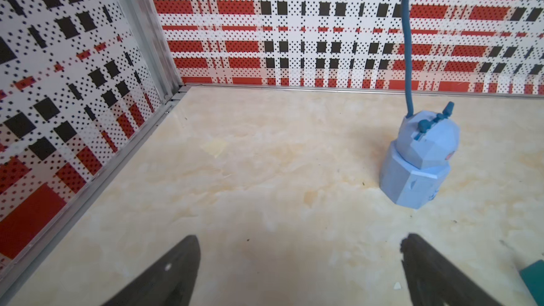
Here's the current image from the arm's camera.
how far left or right do the fingers have to go to be in line with the blue desk lamp at pixel <418, 163>
Reply in plain English. Answer: Roughly 11.5 centimeters right.
Distance the end effector must still advance to draw even with the blue desk lamp at pixel <418, 163>? Reply in plain English. Answer: The blue desk lamp at pixel <418, 163> is 10.6 centimeters ahead.
